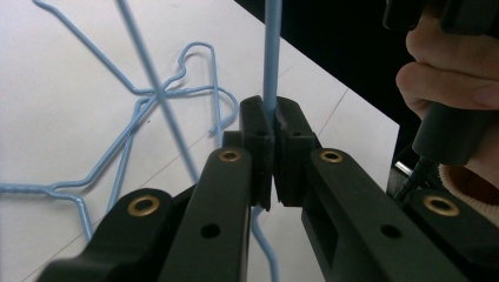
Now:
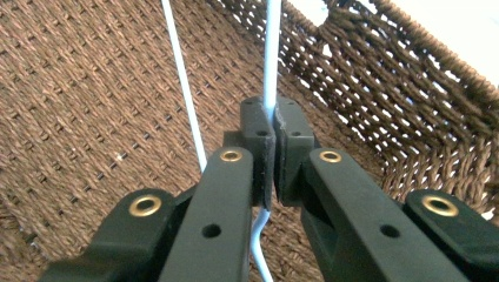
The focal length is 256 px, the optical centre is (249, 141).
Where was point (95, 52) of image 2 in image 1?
out of view
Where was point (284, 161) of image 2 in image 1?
on the gripper
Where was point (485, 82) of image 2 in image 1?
out of view
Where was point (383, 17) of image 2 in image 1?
out of view
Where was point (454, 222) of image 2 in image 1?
on the gripper
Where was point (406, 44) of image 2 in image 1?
out of view
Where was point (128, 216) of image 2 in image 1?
on the gripper
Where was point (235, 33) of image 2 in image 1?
out of view
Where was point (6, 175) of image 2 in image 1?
out of view
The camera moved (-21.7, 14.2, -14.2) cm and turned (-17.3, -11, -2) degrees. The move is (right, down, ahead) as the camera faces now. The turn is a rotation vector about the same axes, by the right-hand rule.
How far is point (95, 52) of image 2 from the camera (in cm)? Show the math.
Match in image 1: out of view, so can't triangulate
Depth by eye ≈ 21.8 cm
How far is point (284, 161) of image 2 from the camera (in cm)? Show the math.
Match in image 1: it moves with the camera, so can't triangulate
Depth by eye ≈ 8.9 cm
